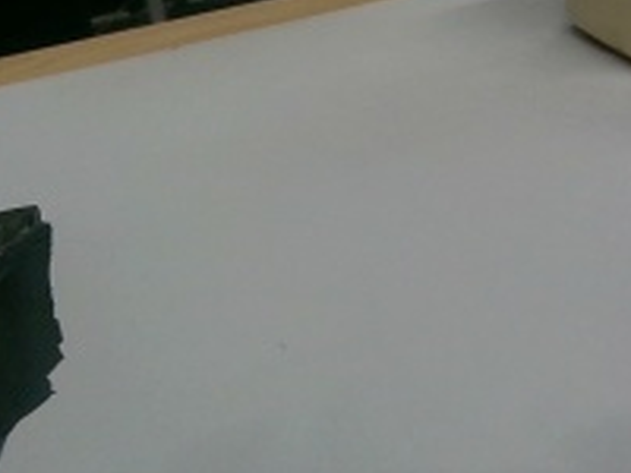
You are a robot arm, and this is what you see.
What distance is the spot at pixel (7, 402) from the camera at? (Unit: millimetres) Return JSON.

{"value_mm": 78}

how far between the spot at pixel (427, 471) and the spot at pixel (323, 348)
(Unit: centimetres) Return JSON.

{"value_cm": 5.1}

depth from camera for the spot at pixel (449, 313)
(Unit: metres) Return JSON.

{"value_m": 0.218}

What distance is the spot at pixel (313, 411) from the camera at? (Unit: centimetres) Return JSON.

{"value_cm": 19.3}

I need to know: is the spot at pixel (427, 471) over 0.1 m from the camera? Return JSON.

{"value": true}

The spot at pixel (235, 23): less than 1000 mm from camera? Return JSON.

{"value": true}

